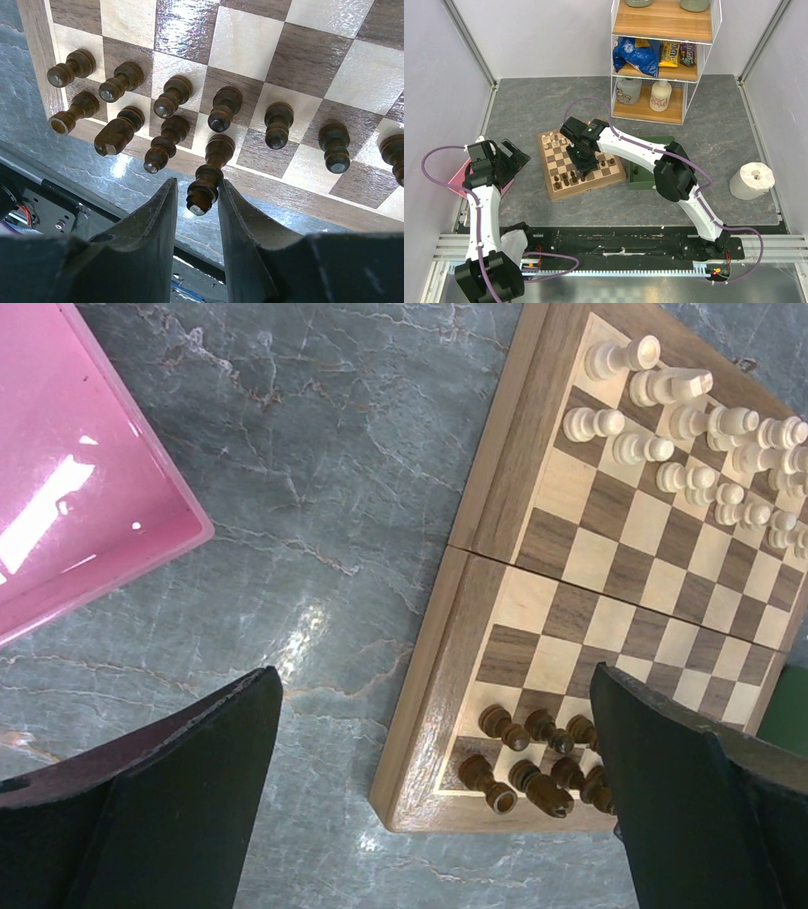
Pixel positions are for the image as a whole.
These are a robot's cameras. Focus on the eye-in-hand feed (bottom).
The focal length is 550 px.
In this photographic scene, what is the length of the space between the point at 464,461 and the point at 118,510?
5.88 inches

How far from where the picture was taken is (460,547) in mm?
258

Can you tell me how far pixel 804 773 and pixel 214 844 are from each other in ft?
0.332

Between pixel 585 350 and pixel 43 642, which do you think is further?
pixel 585 350

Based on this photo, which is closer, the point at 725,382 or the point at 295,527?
the point at 295,527

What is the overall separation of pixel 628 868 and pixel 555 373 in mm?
361

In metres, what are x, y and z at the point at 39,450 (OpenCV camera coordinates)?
(-0.124, -0.053, 0.193)

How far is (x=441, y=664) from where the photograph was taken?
0.256 meters

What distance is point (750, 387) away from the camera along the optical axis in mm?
291

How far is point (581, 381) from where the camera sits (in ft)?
0.815

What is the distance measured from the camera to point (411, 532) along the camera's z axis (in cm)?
26.1

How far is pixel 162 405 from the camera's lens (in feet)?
0.682

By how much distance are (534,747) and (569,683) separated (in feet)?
0.130

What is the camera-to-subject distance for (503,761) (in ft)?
0.941

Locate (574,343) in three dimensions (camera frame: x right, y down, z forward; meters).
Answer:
(0.078, -0.120, 0.242)

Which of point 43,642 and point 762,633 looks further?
point 762,633

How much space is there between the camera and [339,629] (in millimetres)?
258
